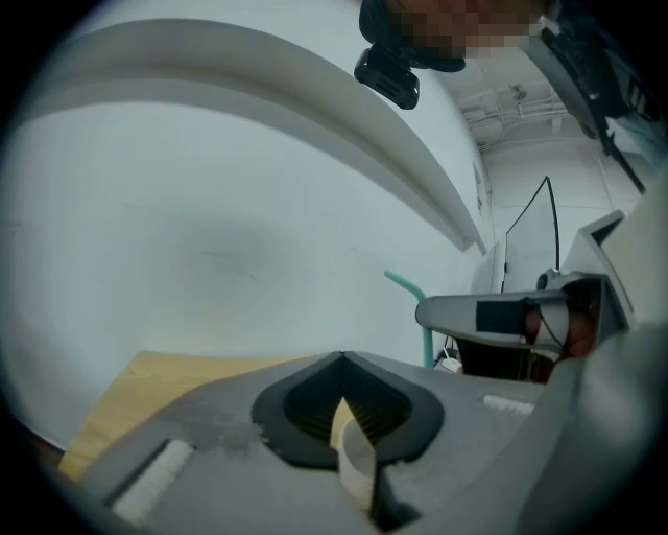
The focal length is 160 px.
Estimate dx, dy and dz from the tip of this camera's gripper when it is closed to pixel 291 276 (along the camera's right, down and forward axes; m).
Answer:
(-0.120, -0.035, 0.278)

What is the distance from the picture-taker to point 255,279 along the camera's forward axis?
338mm

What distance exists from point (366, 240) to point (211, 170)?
0.479m

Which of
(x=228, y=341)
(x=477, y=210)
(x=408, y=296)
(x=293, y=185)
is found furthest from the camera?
(x=477, y=210)

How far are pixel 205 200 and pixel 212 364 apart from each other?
0.371m

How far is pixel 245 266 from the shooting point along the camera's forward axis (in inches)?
12.81

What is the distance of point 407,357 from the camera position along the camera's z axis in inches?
30.14

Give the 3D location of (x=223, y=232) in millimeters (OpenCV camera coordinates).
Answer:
(-242, -79, 294)

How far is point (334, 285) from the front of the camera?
0.462m

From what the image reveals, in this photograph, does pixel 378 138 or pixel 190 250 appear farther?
pixel 378 138

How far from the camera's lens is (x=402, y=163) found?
585 millimetres

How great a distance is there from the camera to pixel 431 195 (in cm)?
77.2

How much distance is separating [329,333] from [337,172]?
49.8 cm

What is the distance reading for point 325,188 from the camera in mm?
423

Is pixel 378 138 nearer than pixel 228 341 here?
No

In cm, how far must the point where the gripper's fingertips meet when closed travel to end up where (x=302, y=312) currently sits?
32.2

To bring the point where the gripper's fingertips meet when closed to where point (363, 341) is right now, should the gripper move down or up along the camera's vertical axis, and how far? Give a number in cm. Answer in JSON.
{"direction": "down", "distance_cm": 21.4}

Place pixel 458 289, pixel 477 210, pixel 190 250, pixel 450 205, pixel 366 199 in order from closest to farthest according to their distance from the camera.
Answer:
pixel 190 250 < pixel 366 199 < pixel 450 205 < pixel 477 210 < pixel 458 289

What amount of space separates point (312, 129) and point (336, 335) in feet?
2.127

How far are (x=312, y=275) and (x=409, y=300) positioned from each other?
1.730ft

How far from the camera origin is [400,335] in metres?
0.693

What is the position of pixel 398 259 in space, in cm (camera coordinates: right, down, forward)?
(26.0, -3.9, 63.3)

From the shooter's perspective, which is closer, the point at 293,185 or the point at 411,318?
the point at 293,185

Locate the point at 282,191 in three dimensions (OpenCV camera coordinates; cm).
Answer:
(-13.4, -19.3, 35.8)

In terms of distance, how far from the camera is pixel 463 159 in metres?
0.810

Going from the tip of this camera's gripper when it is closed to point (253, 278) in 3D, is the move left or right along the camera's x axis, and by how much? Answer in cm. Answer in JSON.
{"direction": "left", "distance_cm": 19.8}

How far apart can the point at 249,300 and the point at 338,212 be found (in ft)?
1.115
